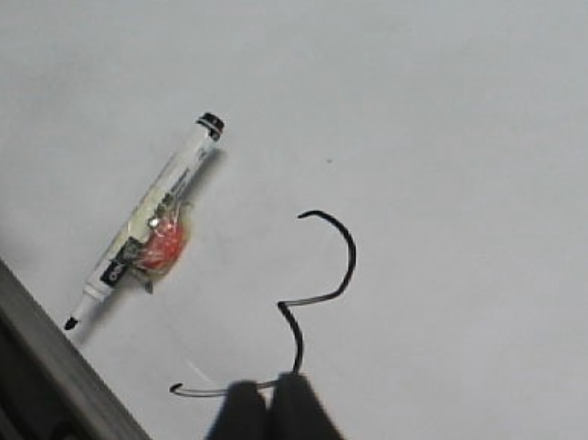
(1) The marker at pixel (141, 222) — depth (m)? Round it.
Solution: ~0.40m.
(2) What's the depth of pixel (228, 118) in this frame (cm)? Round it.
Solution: ~44cm.
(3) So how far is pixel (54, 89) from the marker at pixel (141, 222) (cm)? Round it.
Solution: ~19cm.
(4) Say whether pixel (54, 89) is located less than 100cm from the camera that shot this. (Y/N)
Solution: Y.
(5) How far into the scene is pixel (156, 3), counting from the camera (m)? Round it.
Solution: ~0.52m.
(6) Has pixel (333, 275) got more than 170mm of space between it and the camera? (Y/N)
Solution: Y.
